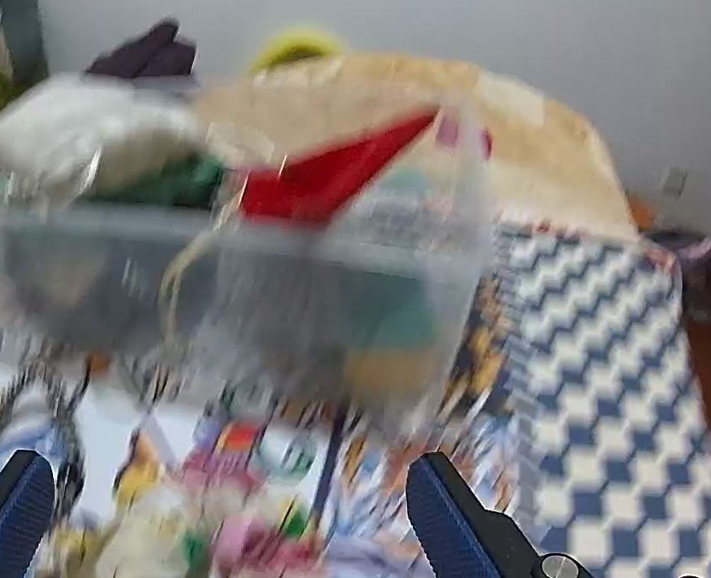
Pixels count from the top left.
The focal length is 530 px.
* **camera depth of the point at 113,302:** 17.5 centimetres
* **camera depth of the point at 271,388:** 19.0 centimetres
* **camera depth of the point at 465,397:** 20.0 centimetres
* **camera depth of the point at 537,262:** 27.5 centimetres
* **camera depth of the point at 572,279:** 26.4 centimetres
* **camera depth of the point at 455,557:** 8.7 centimetres
